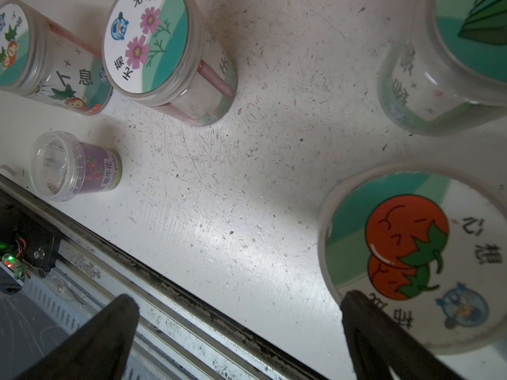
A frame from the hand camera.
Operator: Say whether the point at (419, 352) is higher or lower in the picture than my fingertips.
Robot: Lower
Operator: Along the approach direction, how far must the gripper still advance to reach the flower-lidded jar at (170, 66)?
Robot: 10.2 centimeters
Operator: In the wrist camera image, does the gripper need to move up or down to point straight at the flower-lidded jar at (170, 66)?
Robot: Up
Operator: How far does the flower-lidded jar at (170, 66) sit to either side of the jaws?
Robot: 4.6 centimeters to the left
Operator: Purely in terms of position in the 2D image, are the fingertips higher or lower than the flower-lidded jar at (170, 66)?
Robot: Lower
